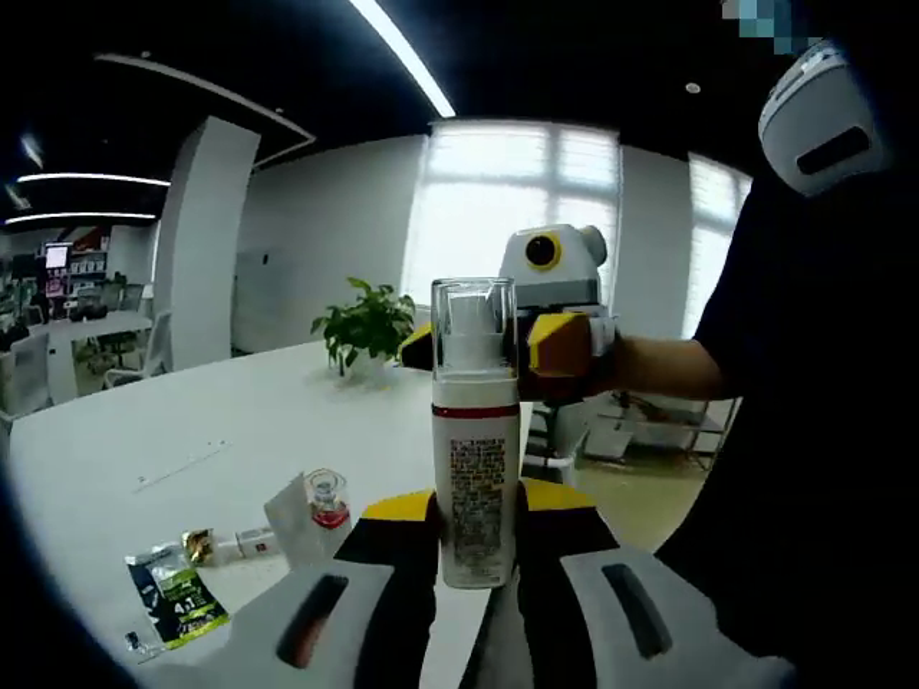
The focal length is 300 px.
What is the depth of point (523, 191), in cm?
229.1
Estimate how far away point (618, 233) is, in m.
2.104
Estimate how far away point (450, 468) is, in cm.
9.3
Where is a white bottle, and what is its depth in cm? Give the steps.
Position in the image: (474, 312)
Edges: (432, 433), (519, 433)
Size in the image = 519 - 432 = 87 px
Actual size ≈ 2.8 cm
Depth = focal length × actual size / size in the image = 300 × 2.8 / 87 = 9.7 cm
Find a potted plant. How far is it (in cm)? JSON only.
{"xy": [371, 326], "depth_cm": 96.5}
